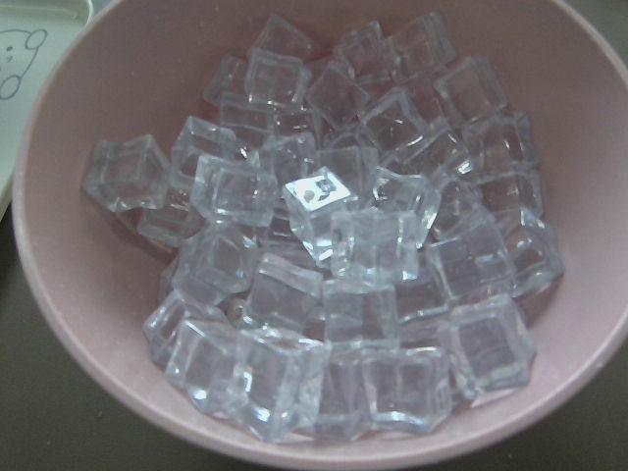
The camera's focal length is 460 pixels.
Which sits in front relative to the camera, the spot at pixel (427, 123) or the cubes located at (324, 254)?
cubes located at (324, 254)
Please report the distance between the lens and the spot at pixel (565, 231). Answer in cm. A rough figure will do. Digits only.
18
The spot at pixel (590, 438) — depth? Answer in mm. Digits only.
194
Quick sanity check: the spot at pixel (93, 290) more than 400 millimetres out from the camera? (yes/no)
no
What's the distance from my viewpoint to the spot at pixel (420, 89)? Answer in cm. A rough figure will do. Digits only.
21
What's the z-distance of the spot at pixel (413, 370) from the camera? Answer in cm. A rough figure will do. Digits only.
14
